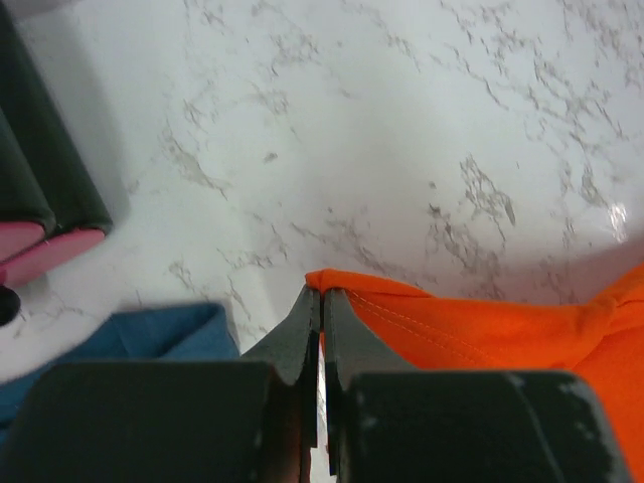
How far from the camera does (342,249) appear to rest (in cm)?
30.0

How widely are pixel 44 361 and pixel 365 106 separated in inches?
12.58

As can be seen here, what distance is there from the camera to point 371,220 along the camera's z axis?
0.985 ft

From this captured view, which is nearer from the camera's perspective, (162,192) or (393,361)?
(393,361)

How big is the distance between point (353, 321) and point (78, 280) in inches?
11.23

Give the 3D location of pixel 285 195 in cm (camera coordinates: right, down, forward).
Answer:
(-3.2, -3.6, 30.3)

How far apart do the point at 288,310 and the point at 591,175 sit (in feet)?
0.82

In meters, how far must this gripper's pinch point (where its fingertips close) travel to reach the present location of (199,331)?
0.16

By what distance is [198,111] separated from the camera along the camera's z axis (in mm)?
308

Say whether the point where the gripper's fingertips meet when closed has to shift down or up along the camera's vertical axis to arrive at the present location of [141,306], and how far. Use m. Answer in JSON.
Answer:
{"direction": "down", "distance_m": 0.031}

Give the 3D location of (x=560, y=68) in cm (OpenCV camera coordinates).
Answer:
(17.8, -13.3, 29.8)

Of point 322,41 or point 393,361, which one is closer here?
point 393,361

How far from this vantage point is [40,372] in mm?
298

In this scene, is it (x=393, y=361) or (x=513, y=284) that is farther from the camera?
(x=513, y=284)

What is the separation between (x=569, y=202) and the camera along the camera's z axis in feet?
0.97

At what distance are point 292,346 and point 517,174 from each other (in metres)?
0.27

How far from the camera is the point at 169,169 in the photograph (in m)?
0.31

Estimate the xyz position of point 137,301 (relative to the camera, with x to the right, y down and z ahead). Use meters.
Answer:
(-0.148, 0.045, 0.305)

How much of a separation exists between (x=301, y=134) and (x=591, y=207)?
0.23m

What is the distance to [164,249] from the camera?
0.30 metres

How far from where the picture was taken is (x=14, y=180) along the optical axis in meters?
0.21

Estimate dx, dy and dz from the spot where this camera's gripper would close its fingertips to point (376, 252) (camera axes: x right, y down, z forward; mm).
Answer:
(39, -12, 150)

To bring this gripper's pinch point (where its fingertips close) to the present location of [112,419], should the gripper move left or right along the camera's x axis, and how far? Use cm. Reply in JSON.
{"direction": "left", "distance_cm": 1.6}

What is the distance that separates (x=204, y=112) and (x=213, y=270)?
0.405 ft

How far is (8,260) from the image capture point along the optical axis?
24.4cm
